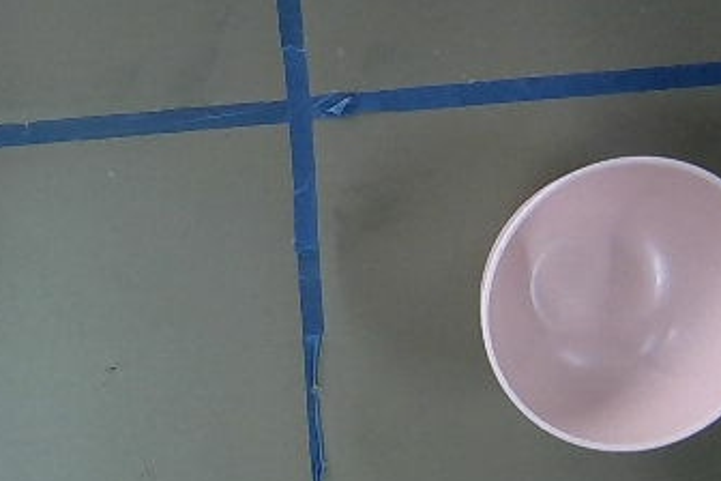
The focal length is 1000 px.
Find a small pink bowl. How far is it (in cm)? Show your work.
Pixel: (629, 297)
Opposite edges: (630, 157), (630, 449)
Apparent span = 449 - 157 = 292 px
Physical span ≈ 11.8 cm
Distance = focal length × physical span / apparent span = 1000 × 11.8 / 292 = 40.4 cm
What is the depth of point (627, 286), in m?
0.436
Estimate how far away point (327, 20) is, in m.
0.419
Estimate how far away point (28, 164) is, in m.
0.429
